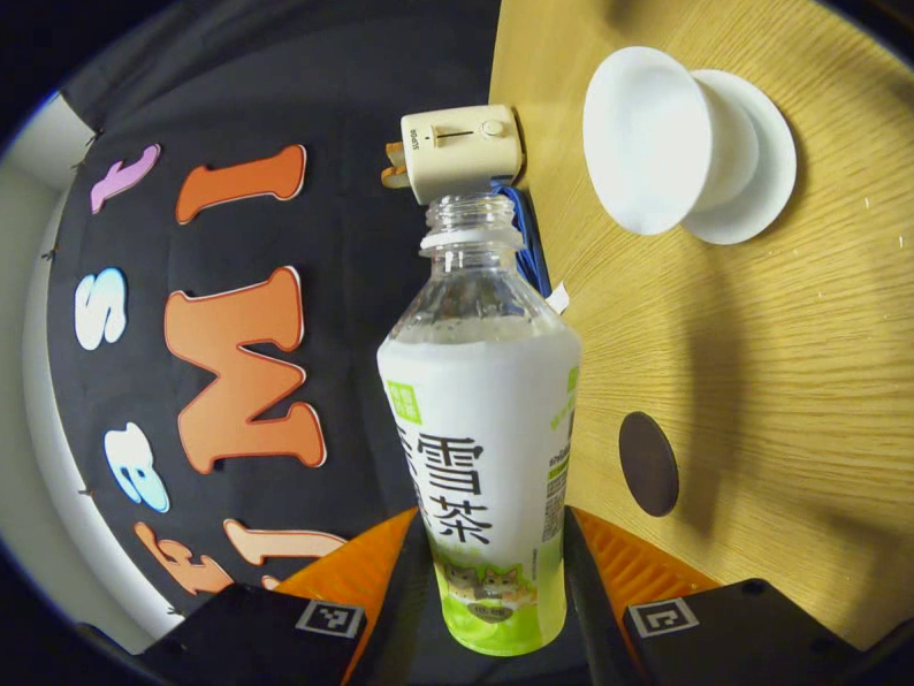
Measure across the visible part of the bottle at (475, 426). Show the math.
Physical size: about 4.7 cm
Edges: (403, 446), (575, 401)
Apparent size = sqrt((575 - 403)^2 + (446 - 401)^2) = 178 px
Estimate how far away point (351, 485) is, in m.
0.523
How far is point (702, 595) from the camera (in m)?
0.064
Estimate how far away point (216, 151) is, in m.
0.473
